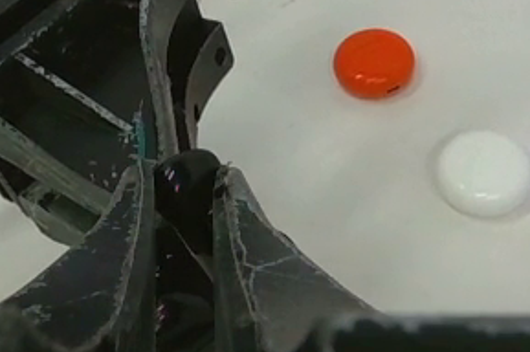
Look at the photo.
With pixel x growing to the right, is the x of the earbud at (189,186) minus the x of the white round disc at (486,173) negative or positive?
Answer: negative
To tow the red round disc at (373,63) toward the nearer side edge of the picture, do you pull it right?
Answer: yes
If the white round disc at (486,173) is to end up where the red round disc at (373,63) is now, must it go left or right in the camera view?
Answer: left
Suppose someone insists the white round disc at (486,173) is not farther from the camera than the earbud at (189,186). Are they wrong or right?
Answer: wrong
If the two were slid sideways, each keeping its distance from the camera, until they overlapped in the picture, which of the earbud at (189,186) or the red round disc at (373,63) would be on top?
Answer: the earbud
